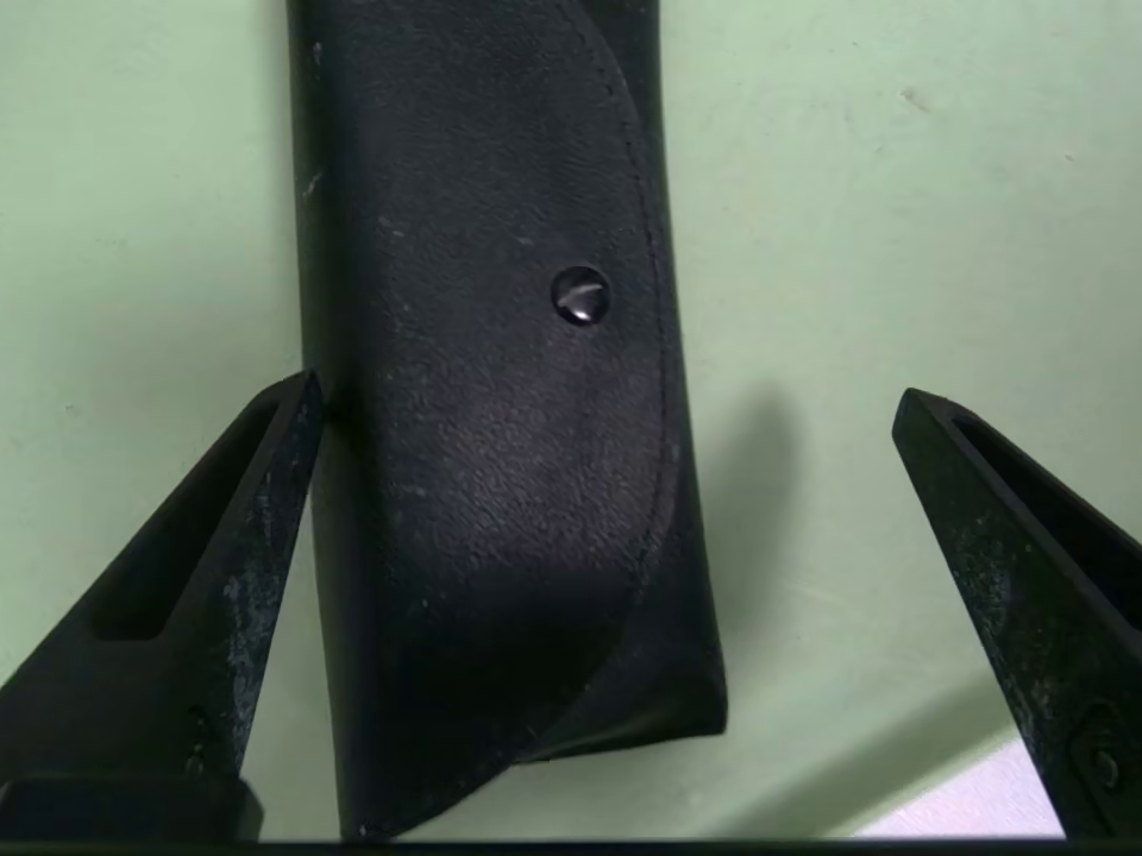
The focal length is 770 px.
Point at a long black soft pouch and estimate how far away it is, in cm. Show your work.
Position in the image: (520, 634)
Endpoints: (330, 419), (684, 386)
Apparent size = sqrt((684 - 330)^2 + (419 - 386)^2) = 356 px
Actual size: about 5.8 cm
Distance = focal length * actual size / apparent size = 770 * 5.8 / 356 = 12.5 cm
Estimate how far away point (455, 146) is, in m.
0.124
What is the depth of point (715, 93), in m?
0.160
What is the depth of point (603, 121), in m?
0.130
